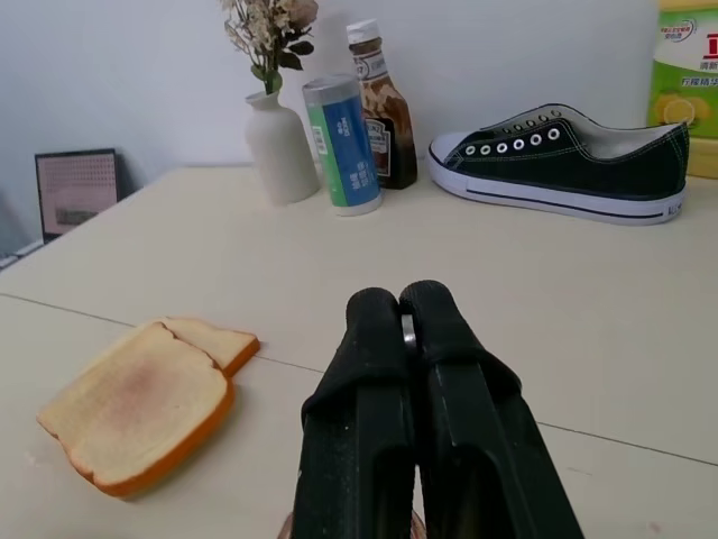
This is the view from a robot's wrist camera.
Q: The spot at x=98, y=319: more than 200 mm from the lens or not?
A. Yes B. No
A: A
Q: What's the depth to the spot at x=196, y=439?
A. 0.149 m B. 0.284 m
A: B
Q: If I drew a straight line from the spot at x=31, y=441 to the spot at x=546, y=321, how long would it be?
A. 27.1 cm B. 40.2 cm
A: B
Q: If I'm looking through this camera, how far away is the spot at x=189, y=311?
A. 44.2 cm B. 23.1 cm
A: A
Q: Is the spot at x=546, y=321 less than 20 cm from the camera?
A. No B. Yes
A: A
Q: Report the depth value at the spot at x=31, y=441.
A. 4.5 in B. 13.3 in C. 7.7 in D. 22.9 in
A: B
